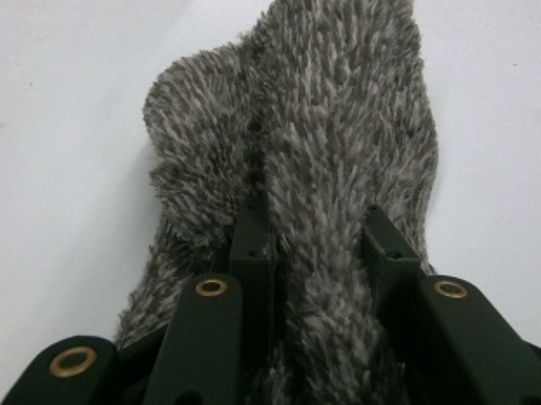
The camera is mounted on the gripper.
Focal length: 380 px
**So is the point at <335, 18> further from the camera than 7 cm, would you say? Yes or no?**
Yes.

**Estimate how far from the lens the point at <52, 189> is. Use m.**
0.140 m.

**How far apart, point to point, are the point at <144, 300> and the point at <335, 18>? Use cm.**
8.3 cm.

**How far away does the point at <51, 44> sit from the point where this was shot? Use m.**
0.166 m.

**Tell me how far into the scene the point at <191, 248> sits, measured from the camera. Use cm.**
9.7 cm.

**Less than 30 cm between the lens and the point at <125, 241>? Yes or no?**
Yes.

